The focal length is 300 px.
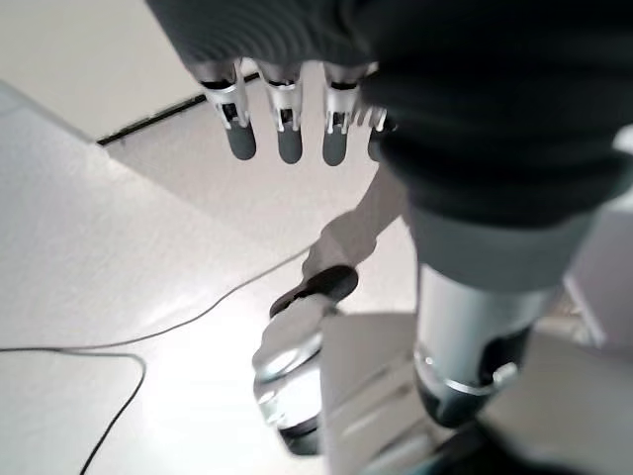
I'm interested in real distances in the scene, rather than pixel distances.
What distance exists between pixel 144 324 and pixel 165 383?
0.124 m

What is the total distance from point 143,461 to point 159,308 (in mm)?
287

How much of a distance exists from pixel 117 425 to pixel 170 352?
0.166m

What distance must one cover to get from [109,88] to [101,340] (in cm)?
46.0

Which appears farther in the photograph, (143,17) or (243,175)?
(243,175)

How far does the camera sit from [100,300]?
61.6 cm

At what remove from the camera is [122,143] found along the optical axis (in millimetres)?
630

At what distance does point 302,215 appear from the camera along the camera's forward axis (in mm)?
640

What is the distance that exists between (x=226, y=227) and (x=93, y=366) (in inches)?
14.45

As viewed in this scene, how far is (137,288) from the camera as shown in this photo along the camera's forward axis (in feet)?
2.034

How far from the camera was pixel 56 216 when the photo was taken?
2.047 ft

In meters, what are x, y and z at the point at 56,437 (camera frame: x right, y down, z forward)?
(-0.482, 0.339, 0.579)

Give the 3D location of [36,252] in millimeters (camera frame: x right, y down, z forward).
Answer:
(-553, -12, 617)

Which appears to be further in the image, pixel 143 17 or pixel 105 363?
pixel 105 363

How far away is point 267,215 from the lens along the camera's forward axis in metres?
0.640

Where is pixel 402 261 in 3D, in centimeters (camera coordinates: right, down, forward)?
(19.1, 0.5, 64.2)

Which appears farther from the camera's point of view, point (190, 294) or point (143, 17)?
point (190, 294)

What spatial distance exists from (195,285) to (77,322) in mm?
237

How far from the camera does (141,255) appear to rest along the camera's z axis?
62.5 cm

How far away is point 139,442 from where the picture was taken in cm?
58.1

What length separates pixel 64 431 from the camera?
1.897ft
